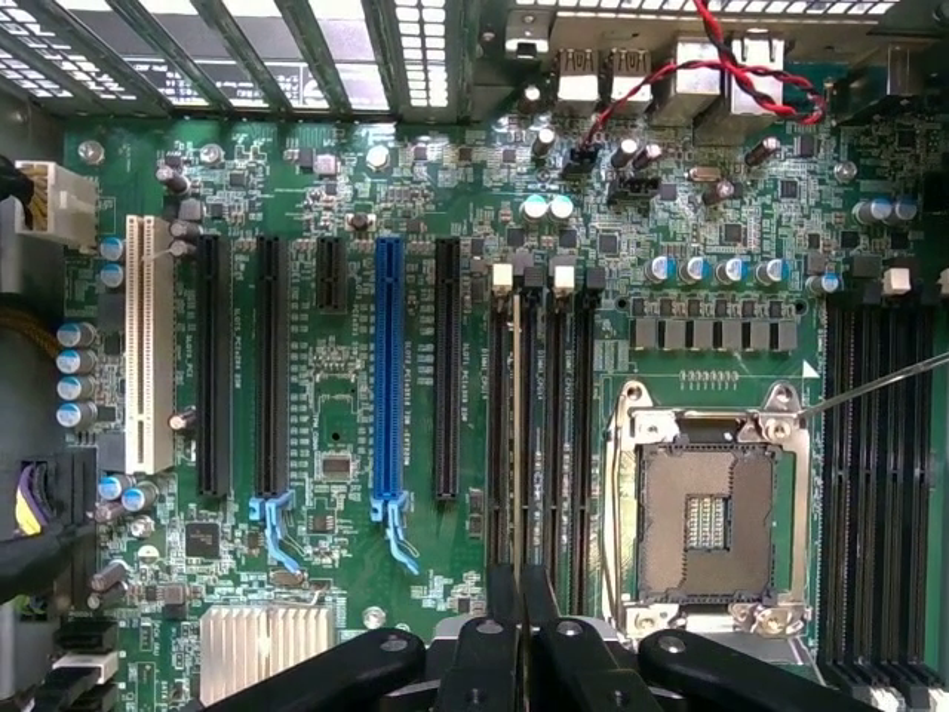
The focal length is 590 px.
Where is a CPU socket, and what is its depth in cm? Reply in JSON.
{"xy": [709, 512], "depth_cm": 21.5}
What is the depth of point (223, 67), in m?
0.173
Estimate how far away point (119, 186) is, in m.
0.207
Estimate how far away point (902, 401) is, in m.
0.215
